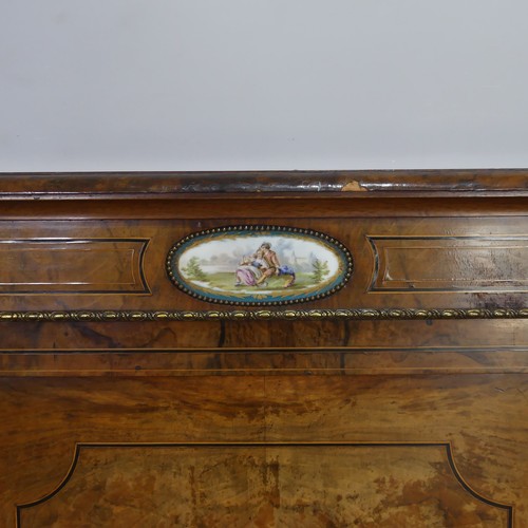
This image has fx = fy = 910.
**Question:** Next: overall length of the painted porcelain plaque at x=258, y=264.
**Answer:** ~120 millimetres

